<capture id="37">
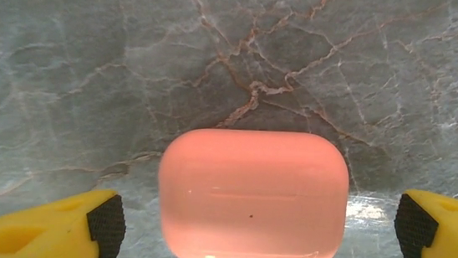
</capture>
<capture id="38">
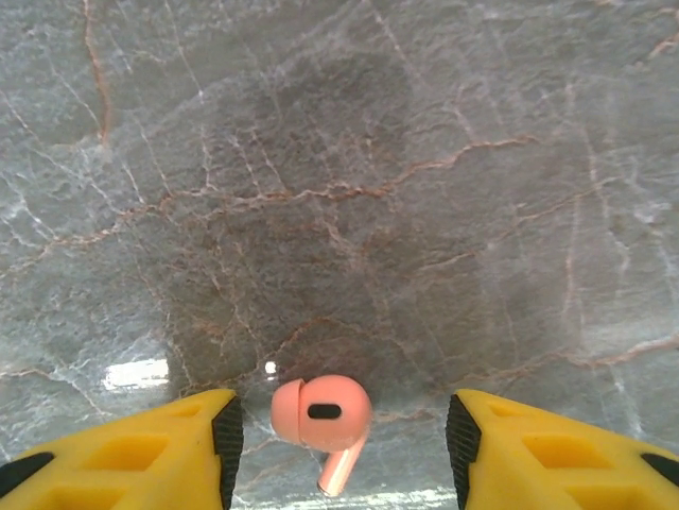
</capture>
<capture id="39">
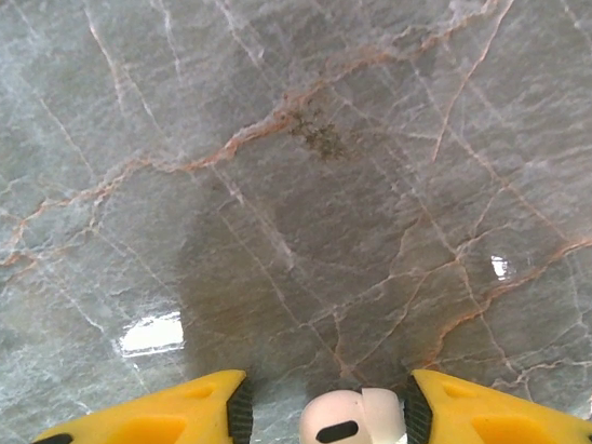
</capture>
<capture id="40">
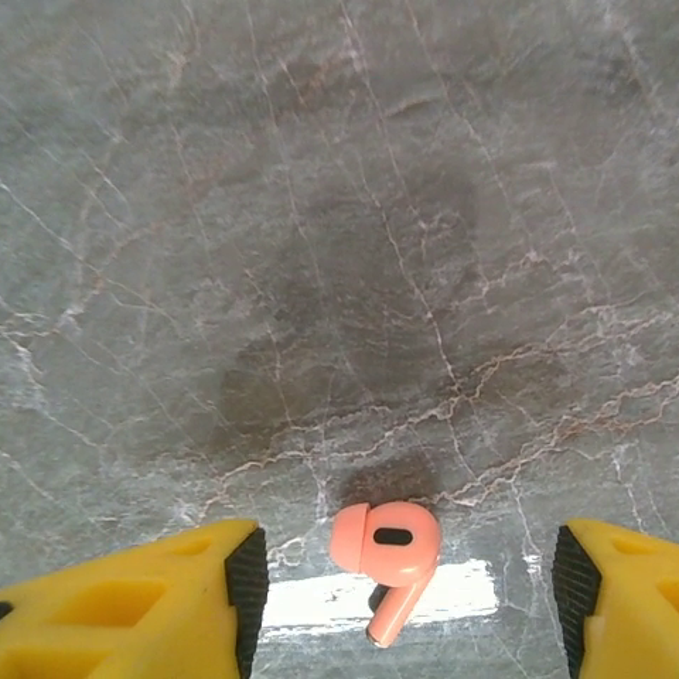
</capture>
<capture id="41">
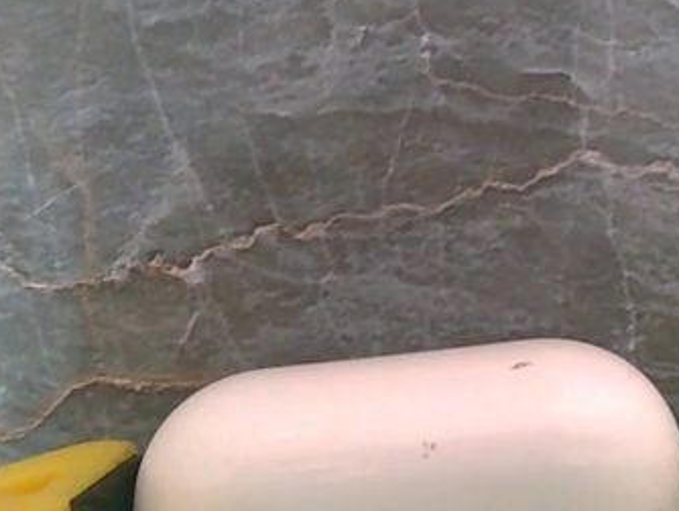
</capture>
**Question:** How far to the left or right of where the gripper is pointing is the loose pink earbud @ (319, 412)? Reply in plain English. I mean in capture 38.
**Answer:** It's 6 millimeters to the left.

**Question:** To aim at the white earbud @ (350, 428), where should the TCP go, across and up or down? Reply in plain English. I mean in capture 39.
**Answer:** I'd say 4 millimeters to the right and 0 millimeters down.

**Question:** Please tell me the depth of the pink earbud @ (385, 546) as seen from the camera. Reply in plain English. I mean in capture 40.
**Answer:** Somewhere near 104 millimeters.

